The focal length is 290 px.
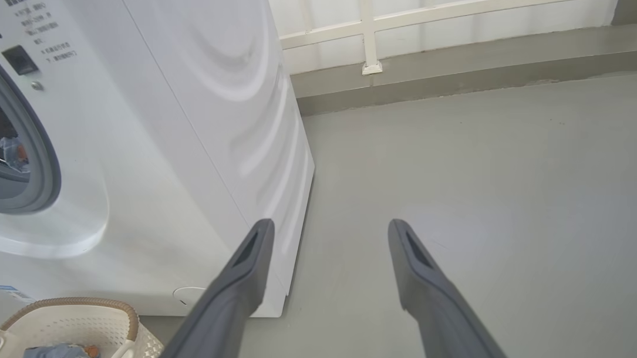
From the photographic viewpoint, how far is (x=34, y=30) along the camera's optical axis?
19.4cm

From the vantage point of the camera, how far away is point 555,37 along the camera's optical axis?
910 mm

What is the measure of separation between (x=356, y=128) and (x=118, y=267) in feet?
2.292

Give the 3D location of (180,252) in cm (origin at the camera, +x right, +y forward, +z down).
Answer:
(-17.4, 36.4, 9.3)

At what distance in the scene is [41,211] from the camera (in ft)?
1.231

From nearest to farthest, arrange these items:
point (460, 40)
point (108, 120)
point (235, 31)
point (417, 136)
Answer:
point (108, 120) → point (235, 31) → point (417, 136) → point (460, 40)

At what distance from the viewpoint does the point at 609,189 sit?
519 mm

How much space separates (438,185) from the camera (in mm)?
639

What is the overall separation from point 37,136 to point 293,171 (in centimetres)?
39.3

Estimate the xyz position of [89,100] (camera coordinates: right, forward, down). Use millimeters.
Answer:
(-182, 227, -63)

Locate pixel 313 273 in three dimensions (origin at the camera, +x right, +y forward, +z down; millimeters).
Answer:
(-10, 546, 178)

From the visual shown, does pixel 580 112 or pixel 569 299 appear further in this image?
pixel 580 112

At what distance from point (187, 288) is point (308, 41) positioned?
839 mm

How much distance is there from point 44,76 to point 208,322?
0.297 m

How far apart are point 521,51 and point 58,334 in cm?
134.8

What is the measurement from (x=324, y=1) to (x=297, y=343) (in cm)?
96.1

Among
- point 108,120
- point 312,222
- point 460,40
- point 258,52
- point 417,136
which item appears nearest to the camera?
point 108,120

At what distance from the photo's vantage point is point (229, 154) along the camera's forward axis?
0.362 meters

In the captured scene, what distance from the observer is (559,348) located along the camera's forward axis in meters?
0.360

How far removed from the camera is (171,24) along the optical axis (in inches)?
10.79

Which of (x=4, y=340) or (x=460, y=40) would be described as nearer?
(x=4, y=340)

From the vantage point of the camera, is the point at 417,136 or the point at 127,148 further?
the point at 417,136

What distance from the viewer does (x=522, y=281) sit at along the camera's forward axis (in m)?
0.438
